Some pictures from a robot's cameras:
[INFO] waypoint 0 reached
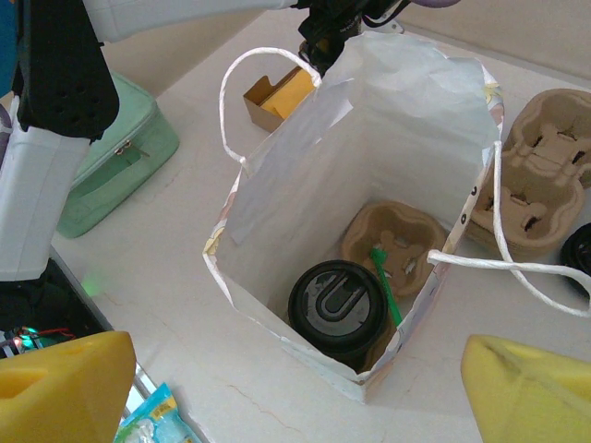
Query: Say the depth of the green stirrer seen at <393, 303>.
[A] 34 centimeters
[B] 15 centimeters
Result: [A] 34 centimeters
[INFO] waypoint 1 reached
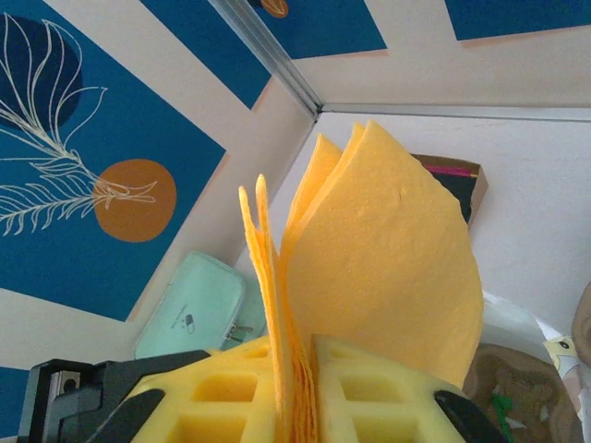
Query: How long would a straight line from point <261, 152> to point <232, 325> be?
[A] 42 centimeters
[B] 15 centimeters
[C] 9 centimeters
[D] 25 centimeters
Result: [A] 42 centimeters
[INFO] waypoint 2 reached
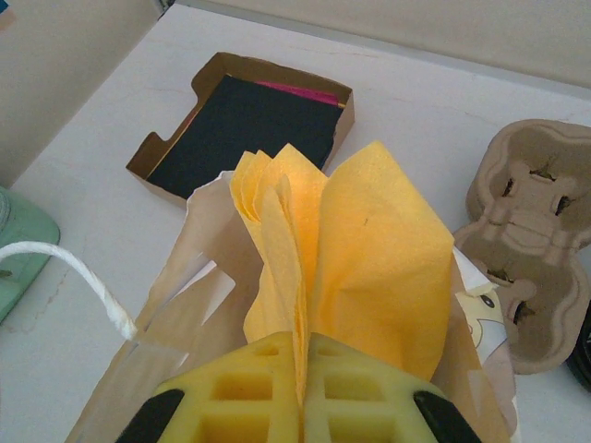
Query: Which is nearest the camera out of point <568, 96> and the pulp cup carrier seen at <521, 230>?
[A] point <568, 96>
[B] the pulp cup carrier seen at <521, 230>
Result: [B] the pulp cup carrier seen at <521, 230>
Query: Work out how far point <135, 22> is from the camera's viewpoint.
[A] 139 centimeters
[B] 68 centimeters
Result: [B] 68 centimeters
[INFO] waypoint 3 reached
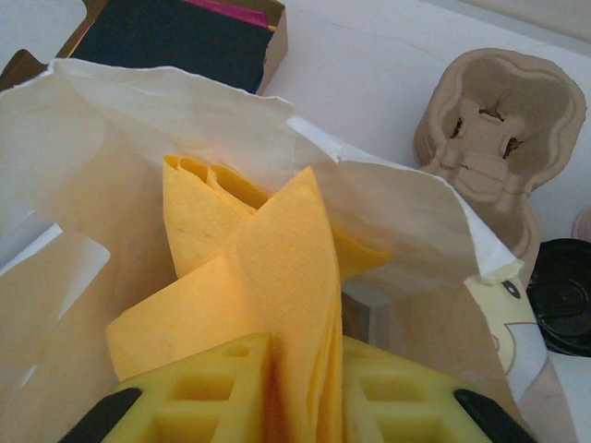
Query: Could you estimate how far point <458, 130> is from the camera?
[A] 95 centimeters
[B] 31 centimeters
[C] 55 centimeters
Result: [B] 31 centimeters
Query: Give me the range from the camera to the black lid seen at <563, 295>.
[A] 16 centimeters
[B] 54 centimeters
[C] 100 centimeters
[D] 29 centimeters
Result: [D] 29 centimeters
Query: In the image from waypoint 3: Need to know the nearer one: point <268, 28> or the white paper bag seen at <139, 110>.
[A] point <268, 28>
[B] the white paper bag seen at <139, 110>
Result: [B] the white paper bag seen at <139, 110>
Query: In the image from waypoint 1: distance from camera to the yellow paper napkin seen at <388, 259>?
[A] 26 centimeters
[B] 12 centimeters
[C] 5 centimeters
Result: [B] 12 centimeters
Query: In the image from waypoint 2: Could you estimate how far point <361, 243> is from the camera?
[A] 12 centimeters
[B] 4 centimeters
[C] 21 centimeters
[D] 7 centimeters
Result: [A] 12 centimeters
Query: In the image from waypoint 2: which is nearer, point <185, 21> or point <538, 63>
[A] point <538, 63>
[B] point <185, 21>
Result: [A] point <538, 63>
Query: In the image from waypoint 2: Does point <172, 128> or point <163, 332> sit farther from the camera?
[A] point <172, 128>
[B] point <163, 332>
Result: [A] point <172, 128>
